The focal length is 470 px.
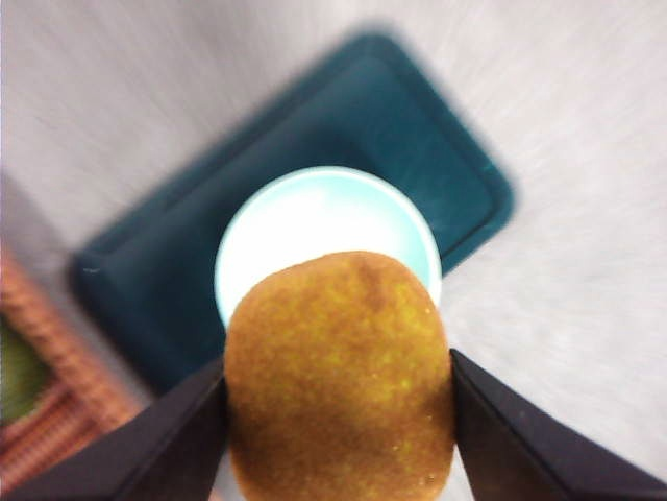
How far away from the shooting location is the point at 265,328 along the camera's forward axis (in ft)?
0.340

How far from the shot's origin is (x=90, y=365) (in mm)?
252

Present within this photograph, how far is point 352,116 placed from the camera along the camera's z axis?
0.327 metres

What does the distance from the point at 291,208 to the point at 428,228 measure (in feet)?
0.322

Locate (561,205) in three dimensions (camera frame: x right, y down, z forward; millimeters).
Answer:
(154, -32, 332)

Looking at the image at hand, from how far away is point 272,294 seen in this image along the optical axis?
0.354 feet

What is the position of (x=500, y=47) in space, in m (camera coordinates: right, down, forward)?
(0.112, -0.143, 0.334)

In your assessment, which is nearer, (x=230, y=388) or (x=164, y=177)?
(x=230, y=388)

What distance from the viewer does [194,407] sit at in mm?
94

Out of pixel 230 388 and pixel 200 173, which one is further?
pixel 200 173

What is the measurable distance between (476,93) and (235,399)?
294mm

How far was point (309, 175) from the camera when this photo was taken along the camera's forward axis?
0.275 meters

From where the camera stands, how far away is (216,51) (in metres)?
0.327

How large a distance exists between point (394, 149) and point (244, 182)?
0.347 feet

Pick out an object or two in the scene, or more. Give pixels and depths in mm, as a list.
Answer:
- yellow-brown fruit (340, 376): 100 mm
- bowl (313, 219): 300 mm

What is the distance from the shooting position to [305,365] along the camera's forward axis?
10.0 centimetres

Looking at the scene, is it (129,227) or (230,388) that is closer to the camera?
(230,388)

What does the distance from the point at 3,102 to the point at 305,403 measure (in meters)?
0.338
